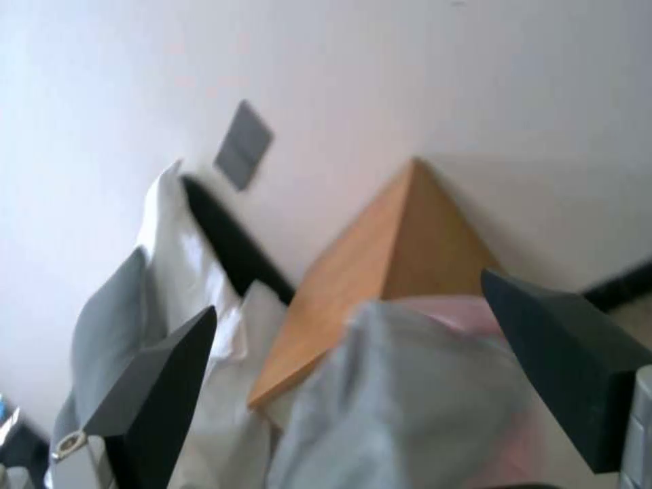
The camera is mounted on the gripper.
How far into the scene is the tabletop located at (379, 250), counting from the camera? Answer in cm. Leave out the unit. 51.2
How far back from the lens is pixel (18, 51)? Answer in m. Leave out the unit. 0.921
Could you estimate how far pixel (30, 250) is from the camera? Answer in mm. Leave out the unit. 1507
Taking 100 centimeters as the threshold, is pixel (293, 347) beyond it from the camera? No
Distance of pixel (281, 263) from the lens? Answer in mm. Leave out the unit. 937
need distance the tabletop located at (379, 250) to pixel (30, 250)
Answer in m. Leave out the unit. 1.767
